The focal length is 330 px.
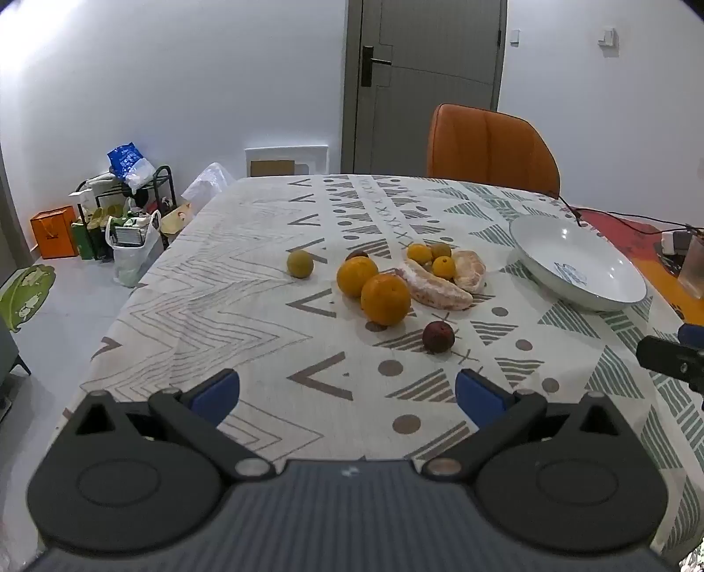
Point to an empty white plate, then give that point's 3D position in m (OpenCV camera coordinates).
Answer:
[576,259], at (0.323, -0.048, 0.382)

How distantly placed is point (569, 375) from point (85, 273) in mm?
2289

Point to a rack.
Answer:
(157, 180)

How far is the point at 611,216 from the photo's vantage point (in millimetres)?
618

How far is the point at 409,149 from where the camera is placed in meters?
1.695

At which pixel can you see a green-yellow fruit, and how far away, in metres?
[300,263], 0.316 metres

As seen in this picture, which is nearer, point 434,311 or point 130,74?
point 434,311

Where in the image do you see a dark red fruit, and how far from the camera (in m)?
[438,336], 0.245 m

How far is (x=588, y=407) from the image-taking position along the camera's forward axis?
0.230 feet

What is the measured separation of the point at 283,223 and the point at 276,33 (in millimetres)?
1514

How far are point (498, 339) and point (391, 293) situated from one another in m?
0.105

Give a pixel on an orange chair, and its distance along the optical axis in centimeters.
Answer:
(490, 147), 84.4 centimeters

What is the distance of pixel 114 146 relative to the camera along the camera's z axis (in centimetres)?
144.9

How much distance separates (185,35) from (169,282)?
5.730 feet

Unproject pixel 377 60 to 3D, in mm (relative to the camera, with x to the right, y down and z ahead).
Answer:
(147, -1214, 1388)

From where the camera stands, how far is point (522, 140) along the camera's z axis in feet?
2.706

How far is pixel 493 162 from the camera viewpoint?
0.861m

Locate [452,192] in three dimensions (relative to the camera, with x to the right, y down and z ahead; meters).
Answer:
(0.181, -0.178, 0.540)

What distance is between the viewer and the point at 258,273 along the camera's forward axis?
32.5 centimetres

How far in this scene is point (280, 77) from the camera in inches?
55.22

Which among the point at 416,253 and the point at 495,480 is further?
the point at 416,253

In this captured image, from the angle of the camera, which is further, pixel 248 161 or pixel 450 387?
pixel 248 161
